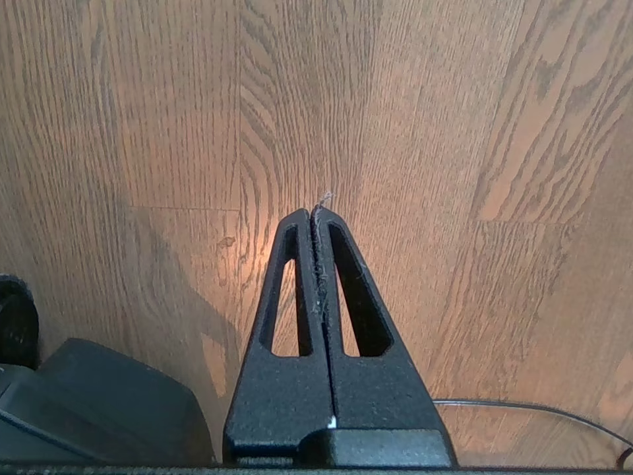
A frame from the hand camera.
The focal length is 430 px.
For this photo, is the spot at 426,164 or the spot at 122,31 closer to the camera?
the spot at 122,31

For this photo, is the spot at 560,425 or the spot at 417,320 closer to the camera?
the spot at 417,320

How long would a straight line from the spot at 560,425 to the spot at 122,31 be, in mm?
718 mm

